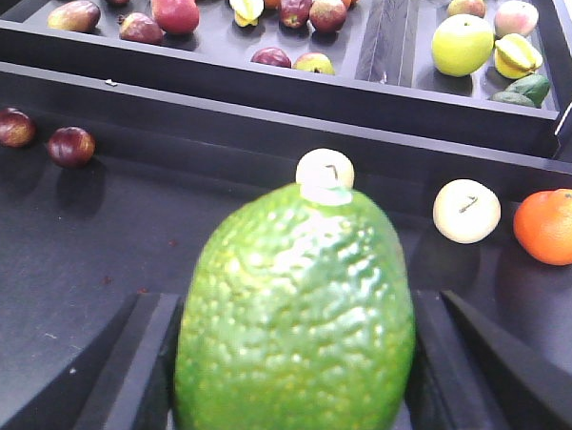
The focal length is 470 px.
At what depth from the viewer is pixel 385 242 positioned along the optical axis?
11.0cm

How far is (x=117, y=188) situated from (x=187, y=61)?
257mm

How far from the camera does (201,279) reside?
0.108 meters

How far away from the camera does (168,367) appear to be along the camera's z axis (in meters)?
0.099

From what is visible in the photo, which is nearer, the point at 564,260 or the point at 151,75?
the point at 564,260

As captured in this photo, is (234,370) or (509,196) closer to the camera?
(234,370)

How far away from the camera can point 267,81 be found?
31.03 inches

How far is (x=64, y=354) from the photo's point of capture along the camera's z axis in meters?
0.526

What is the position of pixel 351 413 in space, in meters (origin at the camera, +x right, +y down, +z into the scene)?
(0.013, 0.039, 0.094)

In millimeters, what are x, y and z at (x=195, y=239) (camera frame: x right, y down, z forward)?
(-122, 34, 638)

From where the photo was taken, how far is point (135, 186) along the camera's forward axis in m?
0.700

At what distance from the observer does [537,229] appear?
1.953ft

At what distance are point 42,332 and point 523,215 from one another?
23.79 inches

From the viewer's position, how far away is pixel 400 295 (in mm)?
103

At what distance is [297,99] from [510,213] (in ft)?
1.250

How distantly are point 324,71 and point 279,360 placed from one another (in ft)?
2.500

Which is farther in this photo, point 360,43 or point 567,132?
point 360,43

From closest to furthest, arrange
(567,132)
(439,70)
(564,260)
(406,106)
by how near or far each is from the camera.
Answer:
(564,260), (567,132), (406,106), (439,70)

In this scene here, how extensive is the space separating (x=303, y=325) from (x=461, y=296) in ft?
1.805

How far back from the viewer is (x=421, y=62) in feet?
3.090

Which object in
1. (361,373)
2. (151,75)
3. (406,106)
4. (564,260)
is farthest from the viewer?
(151,75)

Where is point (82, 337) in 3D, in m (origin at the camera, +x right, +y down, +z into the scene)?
(-0.229, 0.138, 0.539)

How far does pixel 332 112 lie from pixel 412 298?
2.368 ft
